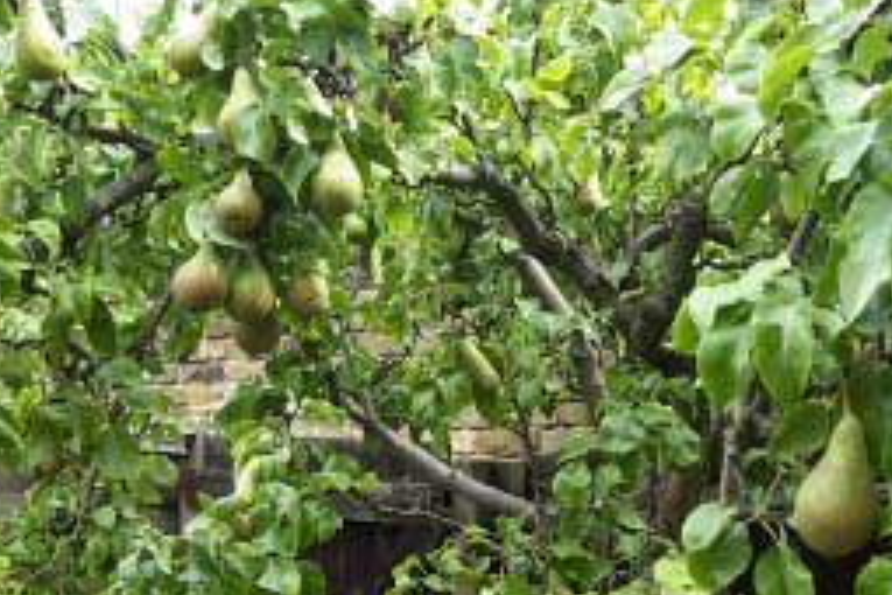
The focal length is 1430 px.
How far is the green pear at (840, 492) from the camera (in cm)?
97.4
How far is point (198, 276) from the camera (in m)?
1.501
